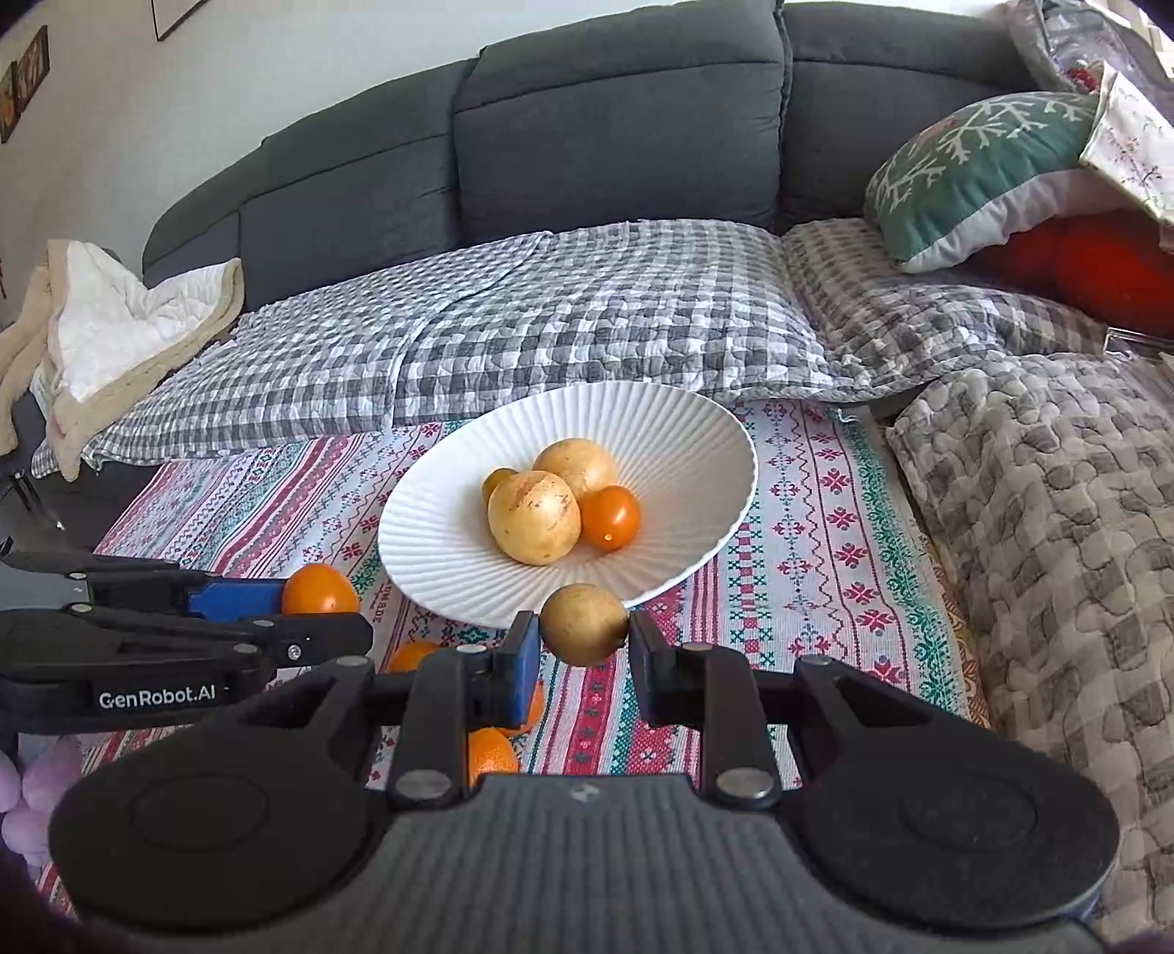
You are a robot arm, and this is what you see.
### Would you mind estimating how wide the small tan fruit at x=580, y=621 is?
around 0.022 meters

### Between the patterned cloth at x=698, y=306 and the orange tomato at x=609, y=511, which is nearer the lens?
the orange tomato

### How wide must the gripper open to fit around the orange tomato at x=609, y=511?
around 0.030 meters

